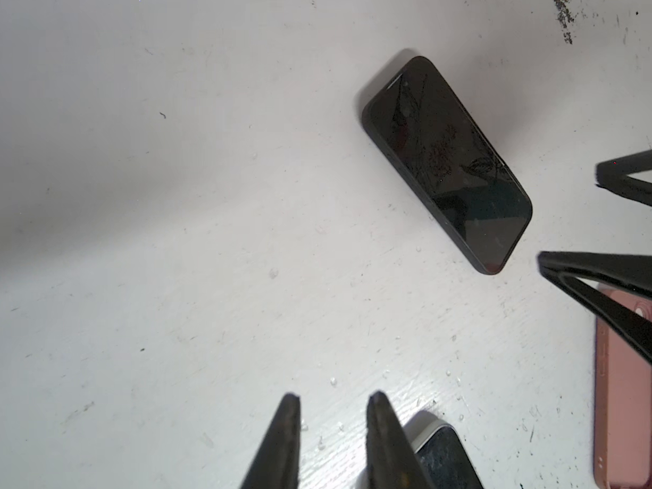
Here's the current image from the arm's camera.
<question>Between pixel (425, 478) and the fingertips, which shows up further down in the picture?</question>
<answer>Pixel (425, 478)</answer>
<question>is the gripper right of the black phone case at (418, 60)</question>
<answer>Nope</answer>
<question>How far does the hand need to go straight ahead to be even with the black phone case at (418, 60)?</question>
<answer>20.9 centimetres</answer>
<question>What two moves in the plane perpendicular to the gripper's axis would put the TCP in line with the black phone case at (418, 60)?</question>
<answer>6.4 centimetres right; 5.9 centimetres up</answer>
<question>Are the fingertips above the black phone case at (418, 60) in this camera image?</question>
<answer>Nope</answer>
